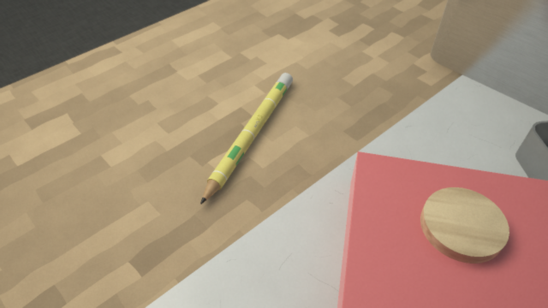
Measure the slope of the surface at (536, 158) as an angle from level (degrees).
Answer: 90
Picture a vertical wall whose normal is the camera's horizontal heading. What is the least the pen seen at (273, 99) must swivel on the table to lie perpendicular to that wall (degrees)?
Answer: 23
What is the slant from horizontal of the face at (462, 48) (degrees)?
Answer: 90
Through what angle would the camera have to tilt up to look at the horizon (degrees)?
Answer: 48
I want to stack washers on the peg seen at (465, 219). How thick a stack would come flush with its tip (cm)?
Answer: 0.7
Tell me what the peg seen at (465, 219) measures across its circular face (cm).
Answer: 4.4
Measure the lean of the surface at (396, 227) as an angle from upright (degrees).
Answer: 90
